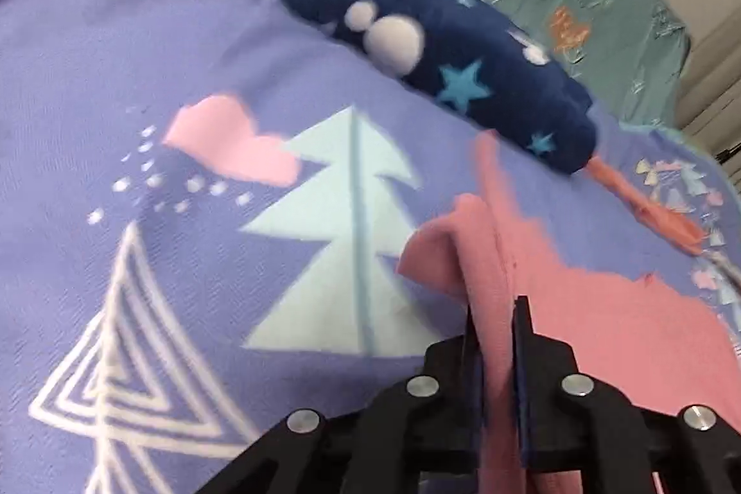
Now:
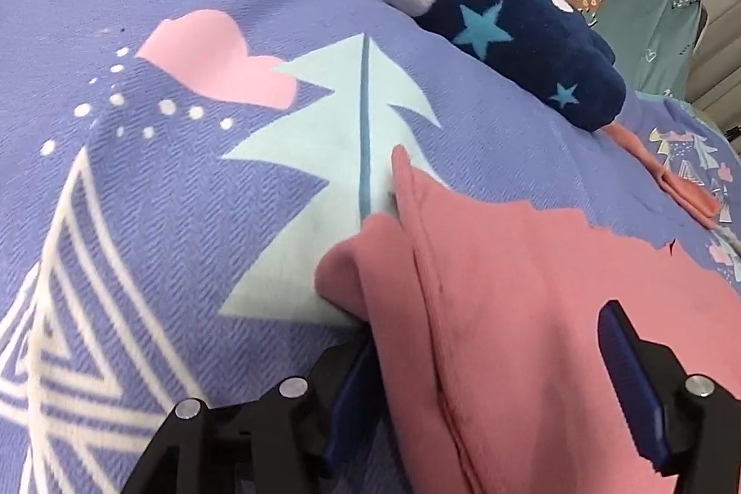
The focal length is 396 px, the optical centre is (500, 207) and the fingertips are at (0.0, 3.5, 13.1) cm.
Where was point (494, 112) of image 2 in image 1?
[471, 171]
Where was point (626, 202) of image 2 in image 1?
[600, 241]
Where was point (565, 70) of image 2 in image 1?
[539, 121]
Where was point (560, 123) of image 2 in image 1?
[536, 172]
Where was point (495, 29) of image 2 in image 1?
[473, 86]
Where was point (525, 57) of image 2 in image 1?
[502, 111]
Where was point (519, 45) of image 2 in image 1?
[496, 100]
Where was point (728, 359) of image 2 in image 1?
[705, 381]
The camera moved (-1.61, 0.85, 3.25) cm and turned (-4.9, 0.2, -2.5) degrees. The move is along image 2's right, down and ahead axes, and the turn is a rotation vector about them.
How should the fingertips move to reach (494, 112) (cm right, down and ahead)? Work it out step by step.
Match in image 1: (471, 171)
Lens distortion: small
Without the rotation = (471, 171) rotated by (4.9, -0.2, 2.5) degrees = (472, 135)
Shift in y = 135 - 112 = 23 px
Pixels from centre = 135 - 207 = -72 px
Depth = (focal length * move down - pixels from centre * move ahead) / shift = (396 * 0.85 - (-72) * 3.25) / 23 = (336.6 - (-234)) / 23 = 570.6 / 23 = 24.8 cm
Right of the camera ≈ -0.4 cm
Down from the camera ≈ -6.1 cm
Offset = (right, down, depth) - fingertips = (-0.4, -6.1, 24.8) - (0.0, 3.5, 13.1) = (-0.4, -9.6, 11.7) cm
If I closed now, would that point be between the fingertips? no
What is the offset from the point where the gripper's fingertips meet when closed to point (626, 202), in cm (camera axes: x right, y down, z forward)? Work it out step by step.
Match in image 1: (600, 241)
Lens distortion: small
Without the rotation = (600, 241) rotated by (4.9, -0.2, 2.5) degrees = (597, 211)
Shift in x = 597 - 626 = -29 px
Pixels from centre = 597 - 500 = 97 px
Depth = (focal length * move right - pixels from centre * move ahead) / shift = (396 * (-1.61) - 97 * 3.25) / (-29) = (-637.56 - 315.25) / (-29) = -952.81 / (-29) = 32.9 cm
Right of the camera ≈ 10.8 cm
Down from the camera ≈ -0.5 cm
Offset = (right, down, depth) - fingertips = (10.8, -0.5, 32.9) - (0.0, 3.5, 13.1) = (10.8, -4.0, 19.8) cm
If I closed now, would that point be between the fingertips? no
